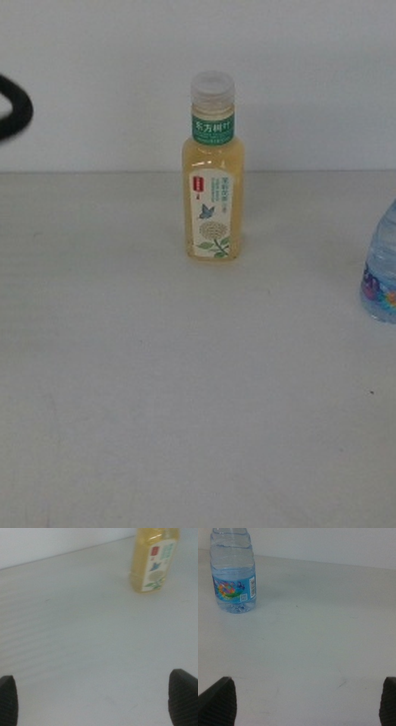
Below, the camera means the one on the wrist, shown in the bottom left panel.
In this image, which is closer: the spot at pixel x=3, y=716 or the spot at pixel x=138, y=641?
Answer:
The spot at pixel x=3, y=716.
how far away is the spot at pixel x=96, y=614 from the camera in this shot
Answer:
486 mm.
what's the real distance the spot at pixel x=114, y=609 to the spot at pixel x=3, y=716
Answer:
404 mm.
